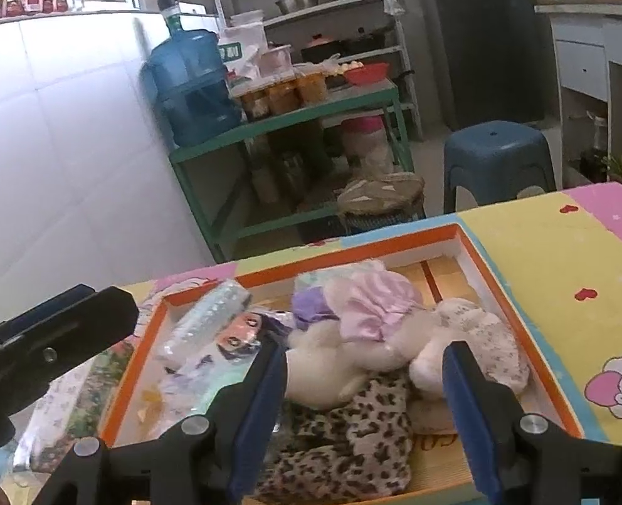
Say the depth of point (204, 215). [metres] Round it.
1.48 m.
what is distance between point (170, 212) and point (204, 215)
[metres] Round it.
0.23 m.
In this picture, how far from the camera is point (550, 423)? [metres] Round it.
0.07 m.
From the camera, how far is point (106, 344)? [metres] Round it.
0.12 m.
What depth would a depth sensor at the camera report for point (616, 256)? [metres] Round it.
0.26 m.
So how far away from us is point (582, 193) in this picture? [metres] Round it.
0.36 m.
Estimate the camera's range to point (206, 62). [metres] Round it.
1.18 m.
